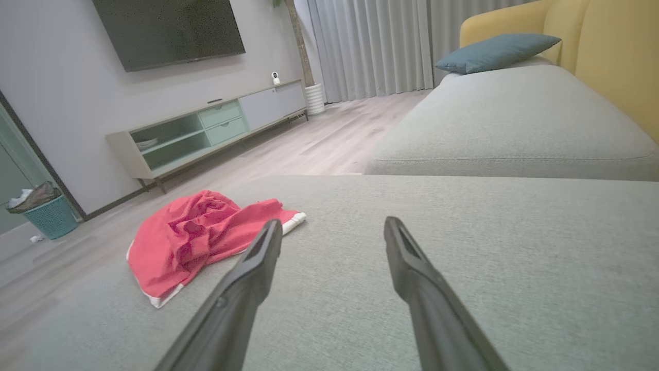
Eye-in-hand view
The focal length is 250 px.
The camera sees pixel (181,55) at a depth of 208.2 cm.
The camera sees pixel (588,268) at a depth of 17.8 cm.
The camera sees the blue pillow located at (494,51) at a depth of 128.3 cm.
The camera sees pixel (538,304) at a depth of 16.6 cm.
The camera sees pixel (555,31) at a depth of 140.0 cm.
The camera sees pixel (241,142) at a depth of 293.7 cm.
